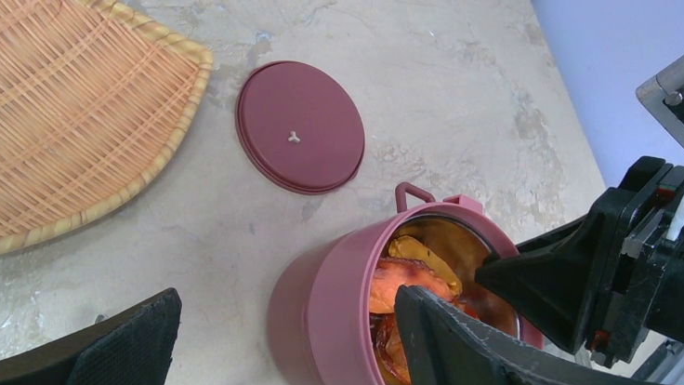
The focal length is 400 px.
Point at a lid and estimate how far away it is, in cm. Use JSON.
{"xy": [300, 132], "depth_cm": 40.0}
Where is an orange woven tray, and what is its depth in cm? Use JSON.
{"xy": [62, 83], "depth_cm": 30.8}
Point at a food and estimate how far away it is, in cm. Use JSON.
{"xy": [399, 272], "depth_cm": 26.8}
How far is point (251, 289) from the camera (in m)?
0.35
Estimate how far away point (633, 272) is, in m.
0.19
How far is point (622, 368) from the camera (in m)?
0.59
